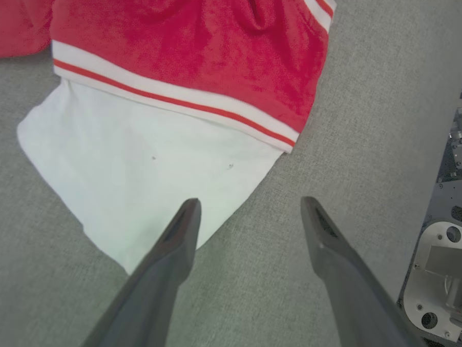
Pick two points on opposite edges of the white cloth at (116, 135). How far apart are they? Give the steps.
Physical size ≈ 14.3 cm
Edge pixels: (58, 86), (220, 225)
Size in the image = √((220 - 58)² + (225 - 86)²) = 213 px
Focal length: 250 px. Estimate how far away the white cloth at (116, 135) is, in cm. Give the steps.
Distance = focal length × physical size / size in the image = 250 × 14.3 / 213 = 16.8 cm
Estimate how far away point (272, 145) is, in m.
0.173
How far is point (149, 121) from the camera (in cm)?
16.6
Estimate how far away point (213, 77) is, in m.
0.165
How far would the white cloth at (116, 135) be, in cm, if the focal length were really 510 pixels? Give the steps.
Distance = focal length × physical size / size in the image = 510 × 14.3 / 213 = 34.2 cm
